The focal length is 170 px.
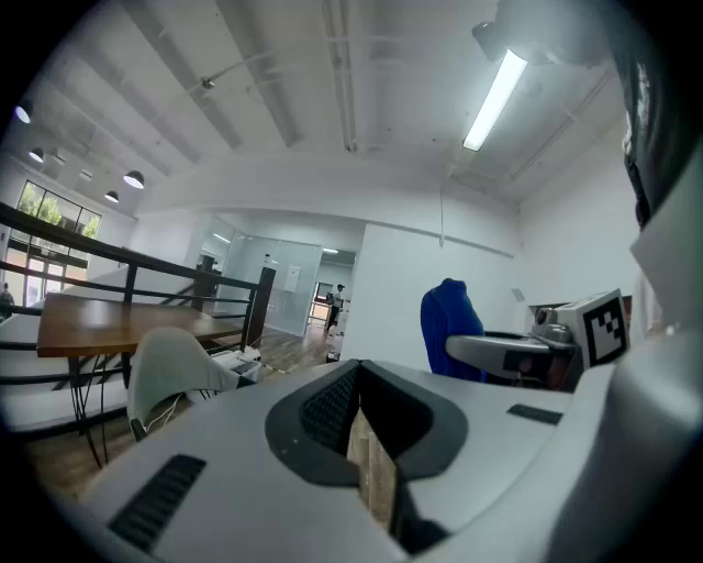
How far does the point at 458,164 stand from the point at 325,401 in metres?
3.068

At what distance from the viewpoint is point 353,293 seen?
6.601 feet

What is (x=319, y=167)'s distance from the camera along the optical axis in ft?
7.658

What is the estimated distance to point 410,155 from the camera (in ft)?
7.085

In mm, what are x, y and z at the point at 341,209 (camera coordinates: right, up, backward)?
(-180, 961, -2149)

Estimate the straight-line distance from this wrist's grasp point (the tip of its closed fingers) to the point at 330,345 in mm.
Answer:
3672

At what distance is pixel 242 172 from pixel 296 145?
1.123m

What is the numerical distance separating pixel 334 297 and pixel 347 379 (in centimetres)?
436.2

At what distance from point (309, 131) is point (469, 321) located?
3.375 meters

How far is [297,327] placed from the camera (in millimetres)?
3803

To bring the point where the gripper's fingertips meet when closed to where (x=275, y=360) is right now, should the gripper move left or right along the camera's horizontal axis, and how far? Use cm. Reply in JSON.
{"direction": "left", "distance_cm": 114.3}

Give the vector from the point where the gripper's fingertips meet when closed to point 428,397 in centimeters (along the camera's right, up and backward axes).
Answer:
(2.3, 0.4, 5.2)

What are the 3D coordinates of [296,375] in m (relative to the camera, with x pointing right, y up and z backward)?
(-0.032, -0.053, -0.082)

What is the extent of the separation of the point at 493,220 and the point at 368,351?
2.728 metres

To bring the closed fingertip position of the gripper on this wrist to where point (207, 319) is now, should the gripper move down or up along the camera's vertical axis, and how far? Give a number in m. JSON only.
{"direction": "down", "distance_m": 0.199}

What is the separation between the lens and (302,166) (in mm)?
2360

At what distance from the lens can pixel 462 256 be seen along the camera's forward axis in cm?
201.9

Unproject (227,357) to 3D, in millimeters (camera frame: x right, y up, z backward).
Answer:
(-1324, -817, -1399)

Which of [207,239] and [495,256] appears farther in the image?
[207,239]

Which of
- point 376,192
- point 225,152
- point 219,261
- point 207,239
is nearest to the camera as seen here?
point 376,192

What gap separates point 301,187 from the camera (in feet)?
7.422

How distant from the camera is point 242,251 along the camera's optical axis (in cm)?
415.5

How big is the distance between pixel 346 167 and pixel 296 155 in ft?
3.299

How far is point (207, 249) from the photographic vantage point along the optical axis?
3.214 m

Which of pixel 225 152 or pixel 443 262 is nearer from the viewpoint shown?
pixel 443 262

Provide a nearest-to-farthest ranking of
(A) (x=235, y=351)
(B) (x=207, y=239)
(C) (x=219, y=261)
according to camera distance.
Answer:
(A) (x=235, y=351) → (B) (x=207, y=239) → (C) (x=219, y=261)
